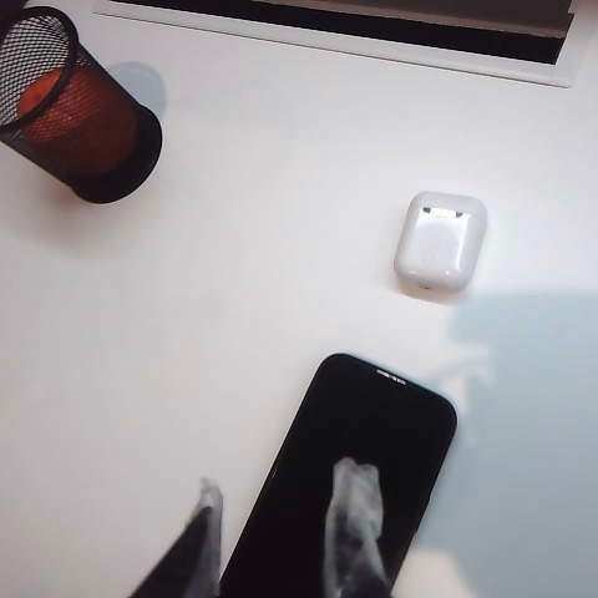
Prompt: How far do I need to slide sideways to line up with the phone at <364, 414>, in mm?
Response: Maybe 26 mm to the right.

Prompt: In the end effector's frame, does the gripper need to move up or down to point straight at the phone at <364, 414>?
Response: You'd move down.

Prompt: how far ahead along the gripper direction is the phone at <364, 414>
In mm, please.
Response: The phone at <364, 414>: 163 mm.

